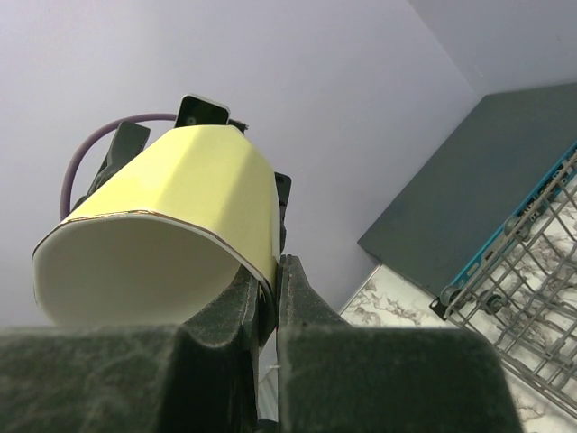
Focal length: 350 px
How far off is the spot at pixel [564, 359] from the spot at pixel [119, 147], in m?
I get 0.487 meters.
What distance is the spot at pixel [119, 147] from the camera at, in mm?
243 millimeters, roughly.
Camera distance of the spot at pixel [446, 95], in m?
0.784 meters or so.
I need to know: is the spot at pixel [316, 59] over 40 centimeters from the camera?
yes
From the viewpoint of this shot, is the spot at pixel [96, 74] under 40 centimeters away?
no
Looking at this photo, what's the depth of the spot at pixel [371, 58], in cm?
It's about 72.3 centimeters away.
